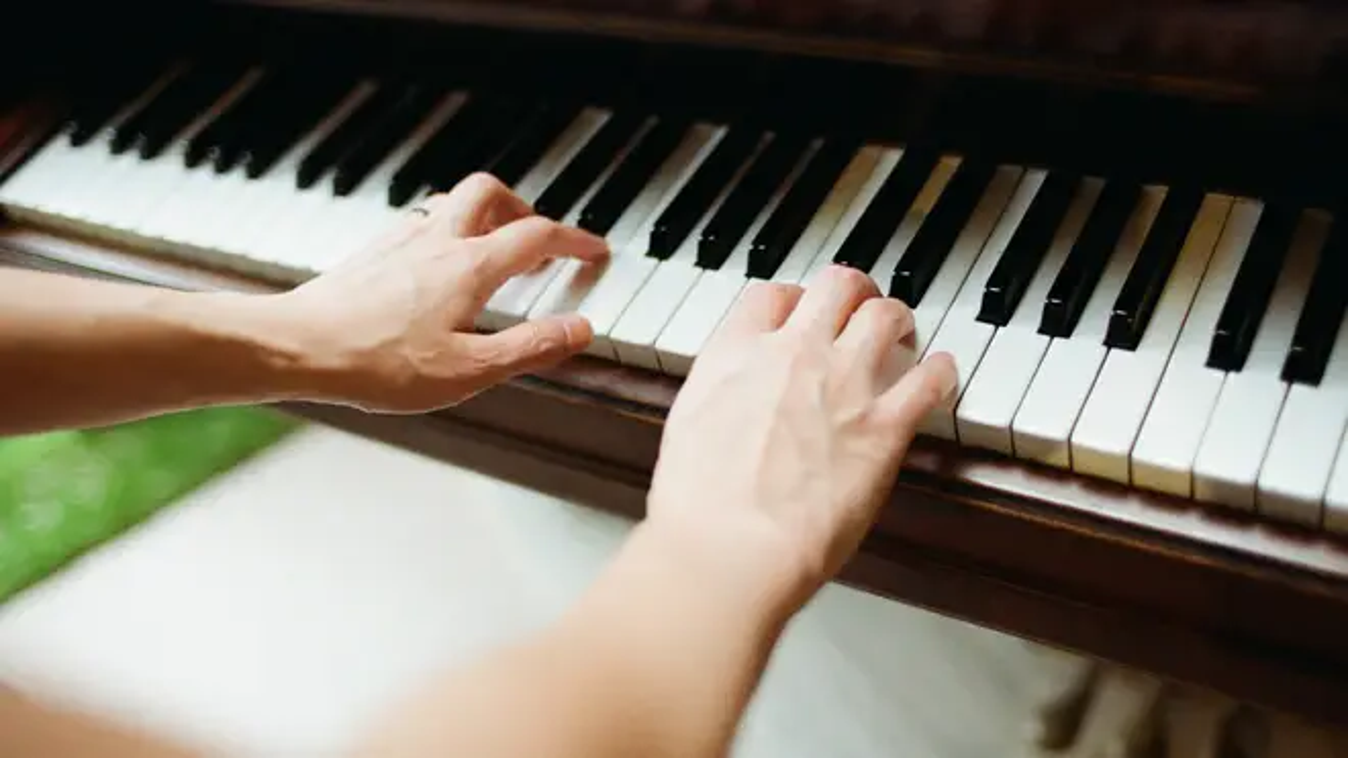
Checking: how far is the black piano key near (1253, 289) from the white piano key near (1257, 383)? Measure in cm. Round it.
5 cm
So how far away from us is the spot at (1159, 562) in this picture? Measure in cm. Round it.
78 cm
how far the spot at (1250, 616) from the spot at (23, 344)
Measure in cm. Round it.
48 cm
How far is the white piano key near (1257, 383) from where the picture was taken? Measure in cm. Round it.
78 cm
